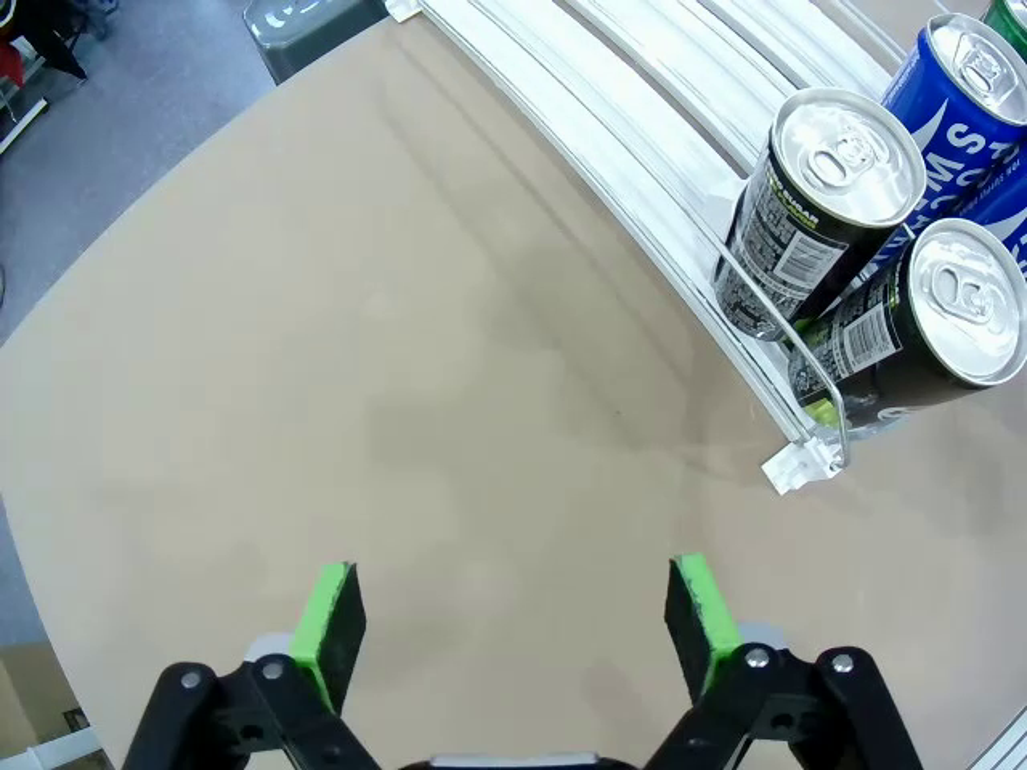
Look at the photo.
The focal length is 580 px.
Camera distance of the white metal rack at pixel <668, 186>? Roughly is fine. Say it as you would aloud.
Twenty-seven centimetres
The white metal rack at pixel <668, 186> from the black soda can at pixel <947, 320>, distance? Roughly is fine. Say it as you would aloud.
Seventeen centimetres
